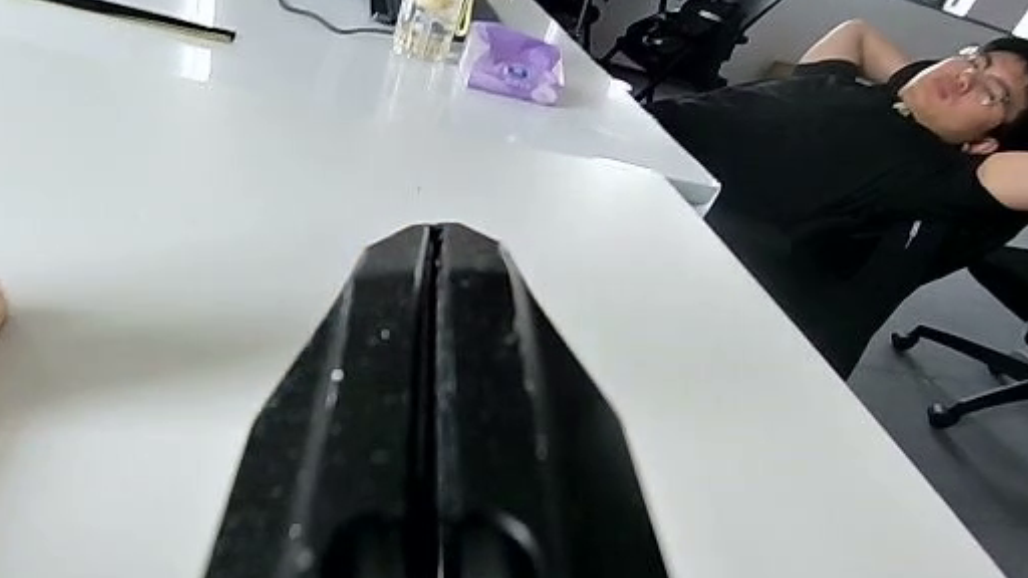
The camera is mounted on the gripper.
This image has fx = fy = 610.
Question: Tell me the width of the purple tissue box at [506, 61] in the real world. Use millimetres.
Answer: about 83 mm

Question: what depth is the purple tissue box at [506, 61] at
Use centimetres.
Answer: about 74.5 cm

